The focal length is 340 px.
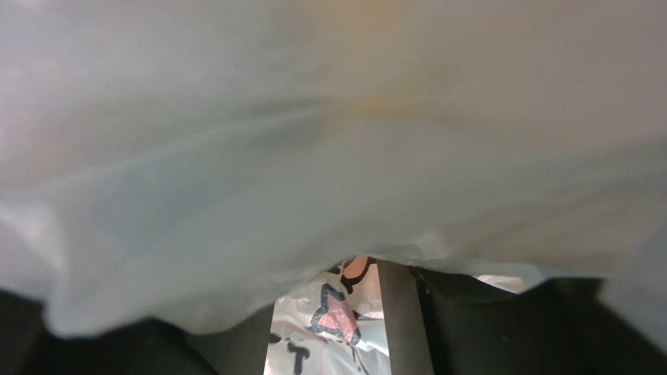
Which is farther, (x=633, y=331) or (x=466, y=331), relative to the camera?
(x=466, y=331)

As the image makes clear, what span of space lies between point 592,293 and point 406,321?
0.200 feet

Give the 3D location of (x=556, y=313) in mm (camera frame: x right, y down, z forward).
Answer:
(24, 13, 35)

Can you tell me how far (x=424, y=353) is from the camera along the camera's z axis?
7.1 centimetres

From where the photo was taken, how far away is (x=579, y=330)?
0.03 m

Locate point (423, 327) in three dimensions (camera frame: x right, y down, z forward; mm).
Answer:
(20, 30, 71)

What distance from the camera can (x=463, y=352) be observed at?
0.187 ft

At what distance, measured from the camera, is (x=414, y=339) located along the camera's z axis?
80 mm

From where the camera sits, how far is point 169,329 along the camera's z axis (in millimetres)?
51

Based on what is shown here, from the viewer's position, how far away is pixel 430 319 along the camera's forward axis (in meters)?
0.07

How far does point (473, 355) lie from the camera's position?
5.5cm

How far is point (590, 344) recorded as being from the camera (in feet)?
0.10

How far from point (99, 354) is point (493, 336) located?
0.05 m

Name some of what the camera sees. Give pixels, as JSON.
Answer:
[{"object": "plastic bag", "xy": [329, 156]}]

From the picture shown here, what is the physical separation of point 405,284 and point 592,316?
0.06 m

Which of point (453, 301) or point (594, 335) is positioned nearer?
point (594, 335)
